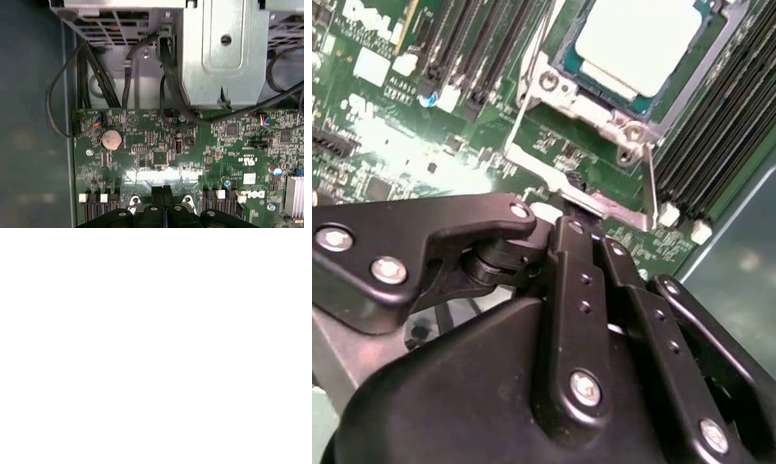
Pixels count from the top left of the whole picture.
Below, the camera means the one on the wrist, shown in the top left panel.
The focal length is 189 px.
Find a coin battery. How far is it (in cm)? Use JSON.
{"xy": [111, 139], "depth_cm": 18.5}
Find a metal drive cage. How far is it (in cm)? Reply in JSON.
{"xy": [223, 47], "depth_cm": 10.4}
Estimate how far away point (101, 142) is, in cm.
18.6
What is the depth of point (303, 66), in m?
0.202
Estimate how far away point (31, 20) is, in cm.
12.7
